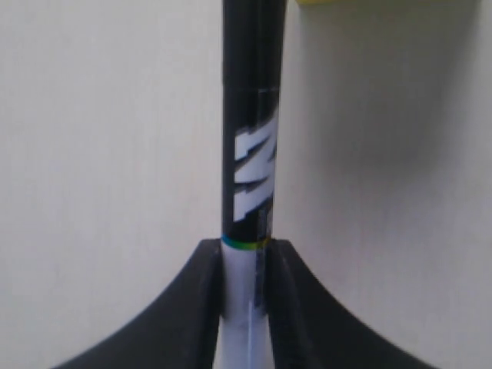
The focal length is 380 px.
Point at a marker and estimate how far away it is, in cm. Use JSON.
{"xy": [254, 22], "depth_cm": 7.8}
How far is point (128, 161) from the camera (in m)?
0.170
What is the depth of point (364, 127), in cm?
13.5
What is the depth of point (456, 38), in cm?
12.3
